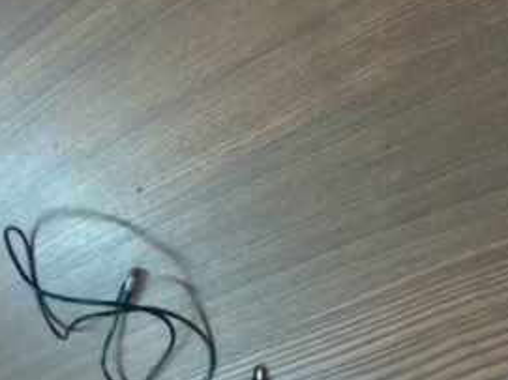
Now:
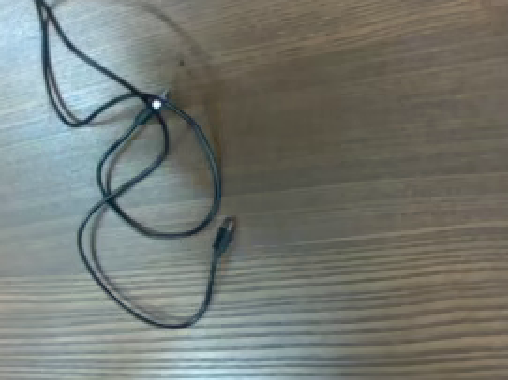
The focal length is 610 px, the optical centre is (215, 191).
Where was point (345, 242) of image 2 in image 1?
[336, 311]
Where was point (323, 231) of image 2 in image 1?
[312, 307]
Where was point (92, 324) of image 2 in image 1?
out of view
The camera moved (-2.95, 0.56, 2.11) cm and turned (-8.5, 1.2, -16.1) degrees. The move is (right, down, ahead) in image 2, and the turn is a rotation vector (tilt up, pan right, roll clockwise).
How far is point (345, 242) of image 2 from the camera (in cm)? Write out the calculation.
Same point in image 1: (336, 311)
Lens distortion: small
With the camera's turn undone = (336, 311) rotated by (8.5, -1.2, 16.1) degrees = (296, 246)
Disparity in x = 296 - 345 = -49 px
Pixels from centre = 296 - 215 = 81 px
Depth = (focal length * move right - pixels from centre * move ahead) / disparity = (610 * (-2.95) - 81 * 2.11) / (-49) = (-1799.5 - 170.91) / (-49) = -1970.41 / (-49) = 40.2 cm
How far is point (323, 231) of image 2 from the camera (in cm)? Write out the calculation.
Same point in image 1: (312, 307)
Lens distortion: small
With the camera's turn undone = (312, 307) rotated by (8.5, -1.2, 16.1) degrees = (275, 236)
Disparity in x = 275 - 323 = -48 px
Pixels from centre = 275 - 215 = 60 px
Depth = (focal length * move right - pixels from centre * move ahead) / disparity = (610 * (-2.95) - 60 * 2.11) / (-48) = (-1799.5 - 126.6) / (-48) = -1926.1 / (-48) = 40.1 cm
